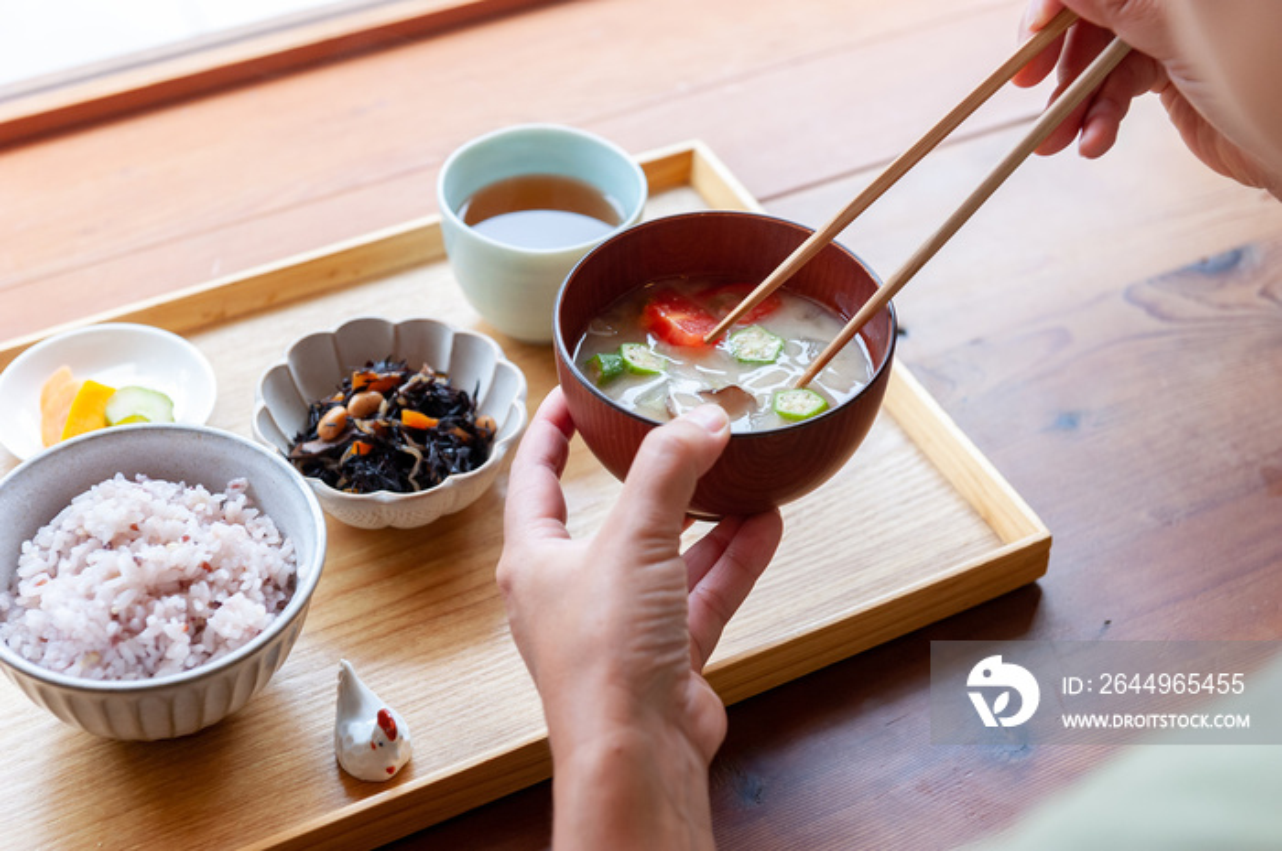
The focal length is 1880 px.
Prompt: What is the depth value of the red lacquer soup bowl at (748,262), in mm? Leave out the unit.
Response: 637

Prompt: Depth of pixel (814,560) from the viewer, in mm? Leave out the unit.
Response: 687

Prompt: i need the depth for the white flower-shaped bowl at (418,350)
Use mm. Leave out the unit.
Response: 744

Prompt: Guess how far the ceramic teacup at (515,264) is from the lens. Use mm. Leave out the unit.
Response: 726

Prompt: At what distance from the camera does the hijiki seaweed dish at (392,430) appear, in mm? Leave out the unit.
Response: 693

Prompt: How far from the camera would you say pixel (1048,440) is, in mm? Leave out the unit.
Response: 744

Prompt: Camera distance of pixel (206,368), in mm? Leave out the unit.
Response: 727

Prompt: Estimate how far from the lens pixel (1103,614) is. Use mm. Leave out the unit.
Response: 683

